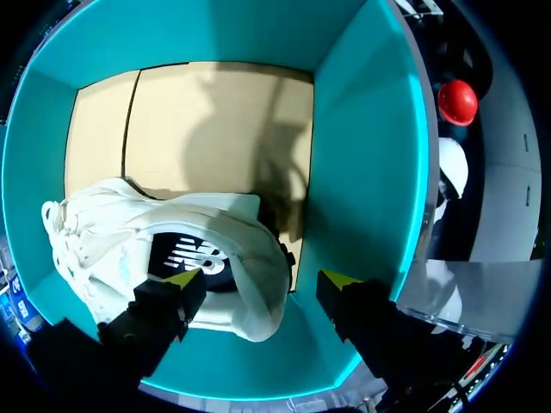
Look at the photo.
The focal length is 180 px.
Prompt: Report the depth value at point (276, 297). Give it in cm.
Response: about 8.2 centimeters

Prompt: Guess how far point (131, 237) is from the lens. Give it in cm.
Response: about 8.0 centimeters

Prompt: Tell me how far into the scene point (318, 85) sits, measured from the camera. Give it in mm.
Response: about 159 millimeters

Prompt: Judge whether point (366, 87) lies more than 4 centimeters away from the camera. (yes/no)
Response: yes

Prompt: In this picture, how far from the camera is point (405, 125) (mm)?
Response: about 61 millimeters

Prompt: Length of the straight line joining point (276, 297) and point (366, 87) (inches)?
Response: about 5.3 inches

